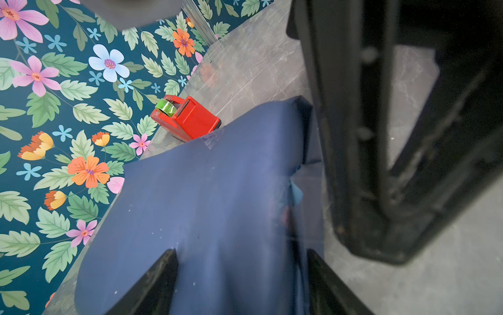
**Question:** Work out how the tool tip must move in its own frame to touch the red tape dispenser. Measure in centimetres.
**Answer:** left 8.9 cm, then up 2.3 cm, then forward 20.8 cm

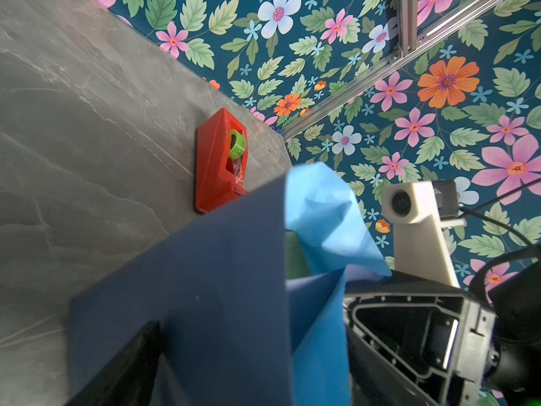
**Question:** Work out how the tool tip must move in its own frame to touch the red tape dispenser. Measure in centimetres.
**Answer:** left 3.4 cm, then up 1.1 cm, then forward 26.6 cm

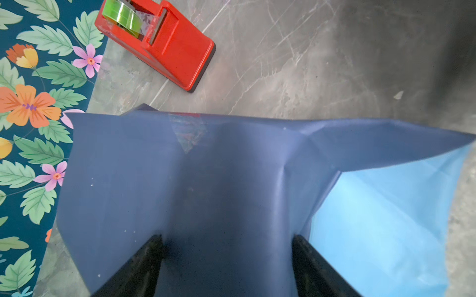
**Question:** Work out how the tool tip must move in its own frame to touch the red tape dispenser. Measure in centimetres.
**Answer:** left 6.0 cm, then up 9.9 cm, then forward 12.3 cm

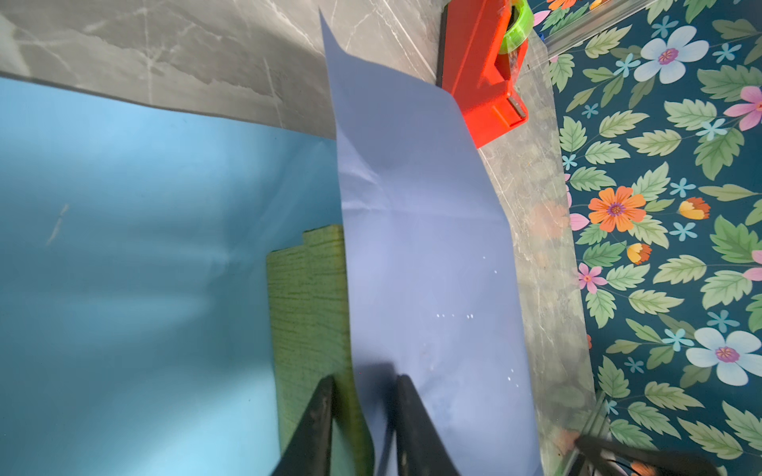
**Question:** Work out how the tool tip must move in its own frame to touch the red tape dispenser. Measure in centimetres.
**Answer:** right 11.5 cm, then up 14.3 cm, then forward 24.0 cm

